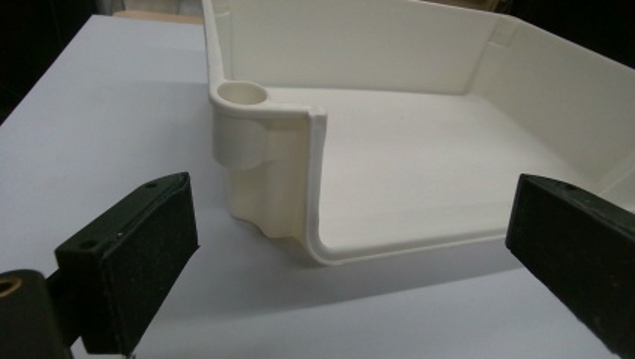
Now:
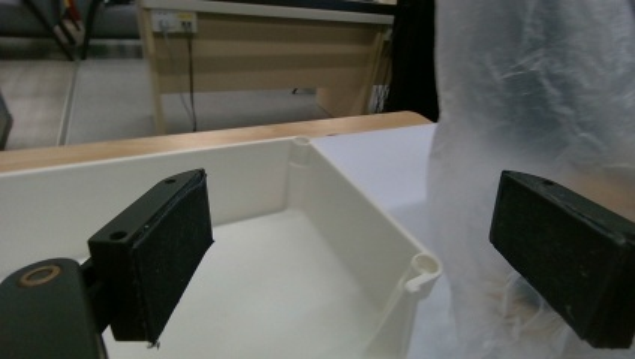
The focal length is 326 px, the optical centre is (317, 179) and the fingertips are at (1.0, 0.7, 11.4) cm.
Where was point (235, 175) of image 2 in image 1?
[428, 40]
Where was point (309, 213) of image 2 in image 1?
[496, 98]
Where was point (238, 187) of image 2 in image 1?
[428, 55]
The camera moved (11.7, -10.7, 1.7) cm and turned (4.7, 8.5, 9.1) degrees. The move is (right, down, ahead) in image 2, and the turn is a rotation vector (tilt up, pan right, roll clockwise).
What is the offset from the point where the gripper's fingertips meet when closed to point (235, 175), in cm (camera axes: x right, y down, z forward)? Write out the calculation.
In image 1: (428, 40)
Lens distortion: small
Without the rotation = (428, 40) rotated by (-4.7, -8.5, -9.1) degrees = (354, 64)
Parallax in x = 354 − 235 = 119 px
Pixels from centre = 354 − 317 = 37 px
Depth = (focal length × move right − pixels from centre × move ahead) / parallax = (326 × 11.7 − 37 × 1.7) / 119 = (3814.2 − 62.9) / 119 = 3751.3 / 119 = 31.5 cm
Right of the camera = (x − centre x) × depth / focal length = (235 − 317) × 31.5 / 326 = -7.9 cm
Down from the camera = (y − centre y) × depth / focal length = (175 − 179) × 31.5 / 326 = -0.4 cm
From the fingertips = (right, down, depth) − fingertips = (-7.9, -0.4, 31.5) − (1.0, 0.7, 11.4) = (-8.9, -1.1, 20.1) cm
Would closing now pinch that exact spot? no
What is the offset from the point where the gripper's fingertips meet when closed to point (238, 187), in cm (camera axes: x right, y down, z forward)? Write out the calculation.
In image 1: (428, 55)
Lens distortion: small
Without the rotation = (428, 55) rotated by (-4.7, -8.5, -9.1) degrees = (357, 77)
Parallax in x = 357 − 238 = 119 px
Pixels from centre = 357 − 317 = 40 px
Depth = (focal length × move right − pixels from centre × move ahead) / parallax = (326 × 11.7 − 40 × 1.7) / 119 = (3814.2 − 68) / 119 = 3746.2 / 119 = 31.5 cm
Right of the camera = (x − centre x) × depth / focal length = (238 − 317) × 31.5 / 326 = -7.6 cm
Down from the camera = (y − centre y) × depth / focal length = (187 − 179) × 31.5 / 326 = 0.8 cm
From the fingertips = (right, down, depth) − fingertips = (-7.6, 0.8, 31.5) − (1.0, 0.7, 11.4) = (-8.6, 0.1, 20.1) cm
Would closing now pinch that exact spot? no
